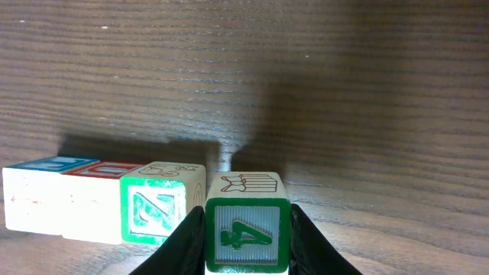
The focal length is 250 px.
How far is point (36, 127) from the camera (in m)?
0.14
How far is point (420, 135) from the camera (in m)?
0.12
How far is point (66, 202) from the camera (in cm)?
11.0
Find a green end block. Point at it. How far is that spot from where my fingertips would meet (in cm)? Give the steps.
Where the fingertips would meet: pixel (241, 227), depth ≈ 9.5 cm
Green end block: pixel (247, 221), depth ≈ 8.3 cm
Forward = object depth − fingertip depth = 8.3 − 9.5 = -1.2 cm
Right of the fingertips ≈ 0.2 cm
Down from the fingertips ≈ -0.6 cm
Distance = √(forward² + right² + down²) = √((-1.2)² + 0.2² + (-0.6)²) = 1.4 cm
